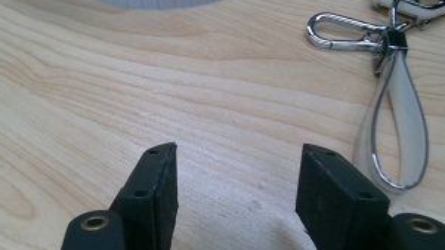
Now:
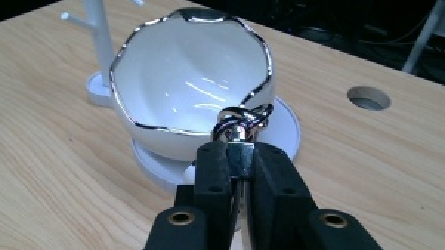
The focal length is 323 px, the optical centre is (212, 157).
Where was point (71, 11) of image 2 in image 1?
out of view
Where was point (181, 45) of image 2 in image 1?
out of view
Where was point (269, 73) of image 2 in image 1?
out of view
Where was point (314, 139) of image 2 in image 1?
out of view
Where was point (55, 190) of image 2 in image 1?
out of view
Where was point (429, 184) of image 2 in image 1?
out of view
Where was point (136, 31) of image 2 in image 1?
out of view
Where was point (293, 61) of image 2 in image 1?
out of view
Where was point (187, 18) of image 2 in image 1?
out of view
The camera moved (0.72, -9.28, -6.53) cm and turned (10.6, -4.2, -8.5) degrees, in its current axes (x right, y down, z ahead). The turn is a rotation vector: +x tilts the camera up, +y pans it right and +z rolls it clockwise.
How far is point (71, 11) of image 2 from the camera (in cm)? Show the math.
Same point in image 1: out of view, so can't triangulate
Depth ~ 55.5 cm
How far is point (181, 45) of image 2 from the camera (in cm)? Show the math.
Same point in image 1: out of view, so can't triangulate
Depth ~ 30.5 cm
